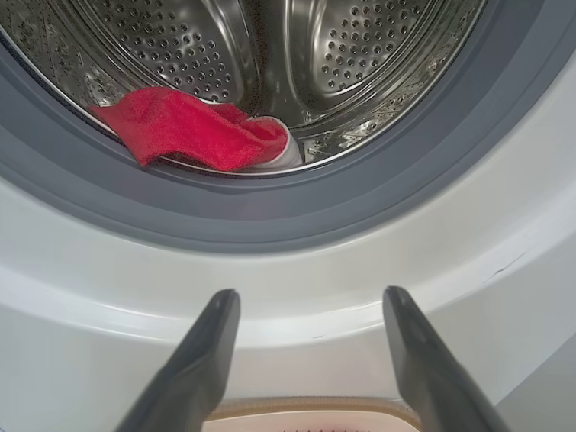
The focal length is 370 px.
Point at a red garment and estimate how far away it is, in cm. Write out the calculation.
Position in the image: (162, 122)
Edge pixels: (106, 122), (287, 135)
Apparent size = √((287 - 106)² + (135 - 122)²) = 181 px
Actual size ≈ 13.0 cm
Distance = focal length × actual size / apparent size = 370 × 13.0 / 181 = 26.6 cm
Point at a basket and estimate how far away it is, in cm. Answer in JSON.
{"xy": [261, 431], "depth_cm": 35.9}
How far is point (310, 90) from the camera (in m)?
0.504
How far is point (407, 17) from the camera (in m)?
0.450
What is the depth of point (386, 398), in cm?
36.6
